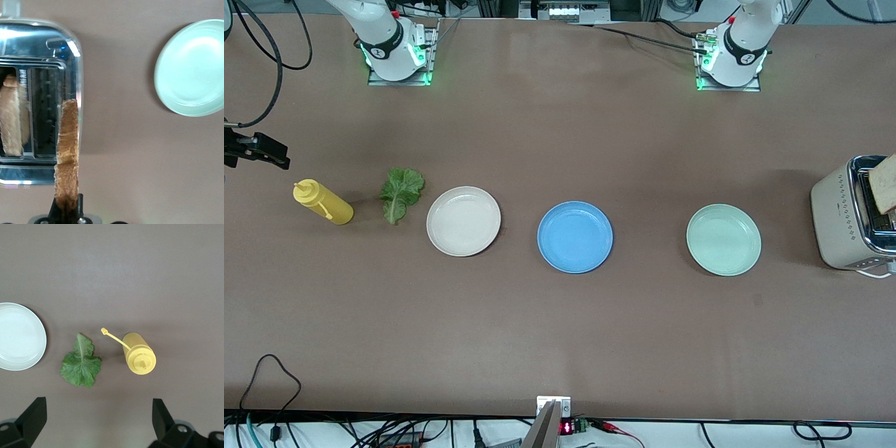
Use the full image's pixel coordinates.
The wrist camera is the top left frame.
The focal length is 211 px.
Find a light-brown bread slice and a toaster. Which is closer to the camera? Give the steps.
Light-brown bread slice: pixel (68, 157), depth ≈ 13.9 cm
Toaster: pixel (23, 54), depth ≈ 25.9 cm
Comparison: 13.9 < 25.9
Answer: light-brown bread slice
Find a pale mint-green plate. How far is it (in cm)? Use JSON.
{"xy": [205, 67], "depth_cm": 44.9}
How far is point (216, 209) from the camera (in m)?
0.633
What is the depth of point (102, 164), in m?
0.552
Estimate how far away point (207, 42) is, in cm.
42.7
